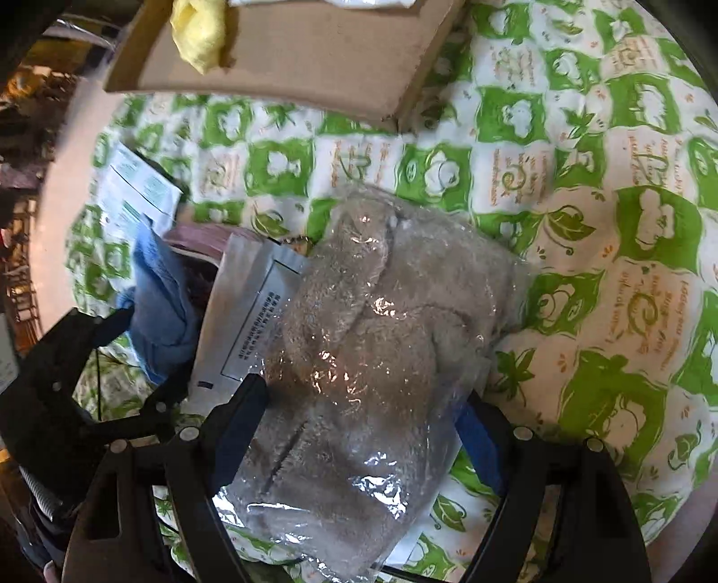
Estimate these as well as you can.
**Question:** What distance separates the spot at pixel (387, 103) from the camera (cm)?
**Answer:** The depth is 8.8 cm.

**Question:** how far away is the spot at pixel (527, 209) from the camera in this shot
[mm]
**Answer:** About 103 mm from the camera.

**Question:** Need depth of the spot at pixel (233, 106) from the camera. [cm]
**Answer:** It's roughly 12.7 cm from the lens.

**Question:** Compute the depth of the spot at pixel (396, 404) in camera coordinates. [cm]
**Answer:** 10.0 cm from the camera.

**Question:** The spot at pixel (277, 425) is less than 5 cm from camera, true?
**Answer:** No

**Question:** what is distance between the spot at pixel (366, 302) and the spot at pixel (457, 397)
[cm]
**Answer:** I get 5.2 cm.

